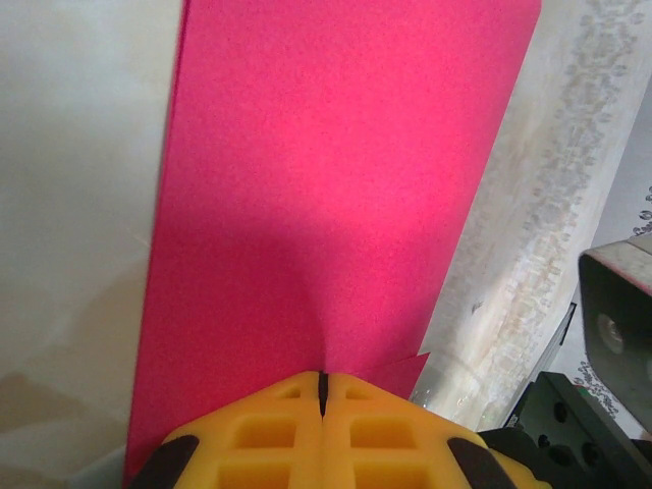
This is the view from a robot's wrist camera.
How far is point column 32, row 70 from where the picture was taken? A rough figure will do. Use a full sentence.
The camera is separated from point column 32, row 70 by 4 cm.
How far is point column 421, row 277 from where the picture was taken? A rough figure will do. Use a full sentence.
The camera is separated from point column 421, row 277 by 12 cm.
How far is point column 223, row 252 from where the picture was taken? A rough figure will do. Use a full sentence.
The camera is separated from point column 223, row 252 by 6 cm.
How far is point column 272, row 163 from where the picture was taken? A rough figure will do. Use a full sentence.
The camera is separated from point column 272, row 163 by 6 cm.
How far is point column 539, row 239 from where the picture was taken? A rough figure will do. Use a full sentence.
The camera is separated from point column 539, row 239 by 25 cm.
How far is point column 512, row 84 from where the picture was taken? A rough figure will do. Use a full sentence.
The camera is separated from point column 512, row 84 by 13 cm.
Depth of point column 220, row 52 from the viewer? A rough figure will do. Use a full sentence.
The distance between the camera and point column 220, row 52 comes out to 5 cm.
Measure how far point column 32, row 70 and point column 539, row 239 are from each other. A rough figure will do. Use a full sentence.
As the crow flies, point column 32, row 70 to point column 539, row 239 is 27 cm.
